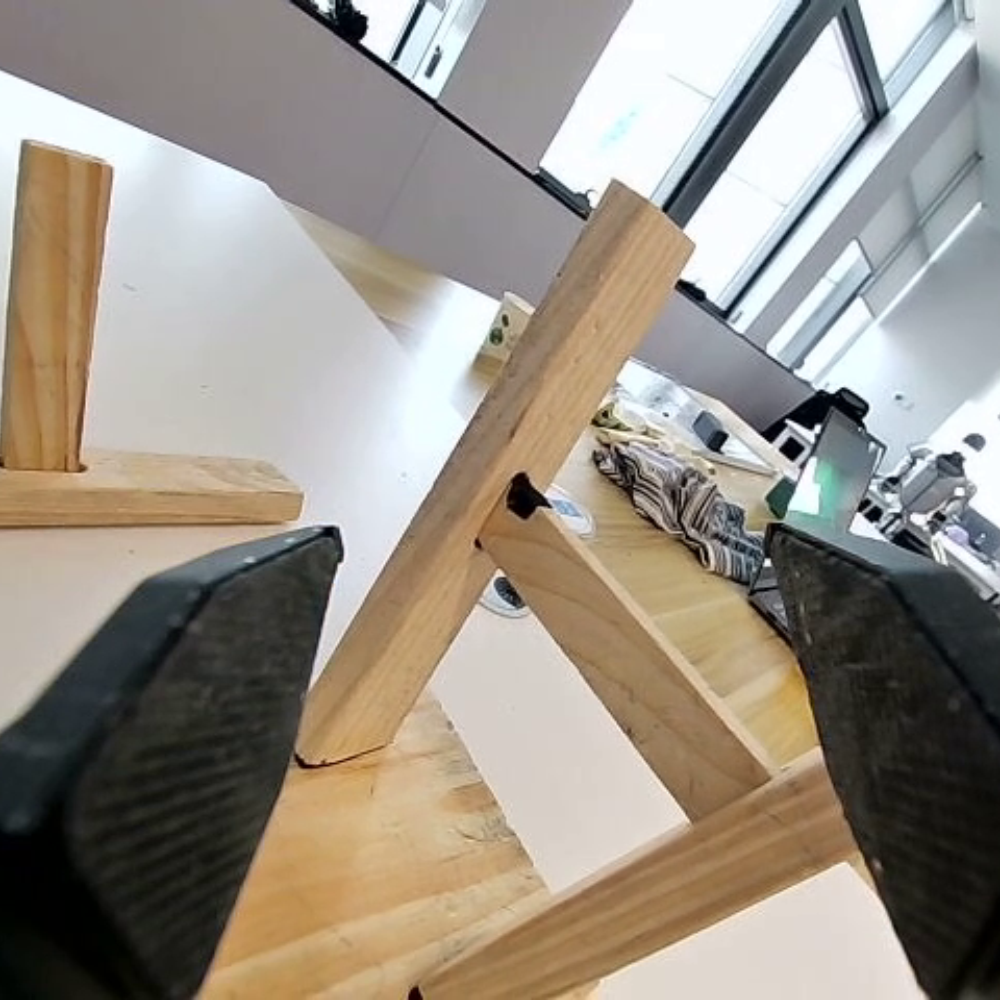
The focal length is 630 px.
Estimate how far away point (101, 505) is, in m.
0.27
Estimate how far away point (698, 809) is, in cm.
15.3
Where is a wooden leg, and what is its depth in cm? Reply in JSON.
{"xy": [626, 261], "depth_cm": 19.0}
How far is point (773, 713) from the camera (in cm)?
54.2
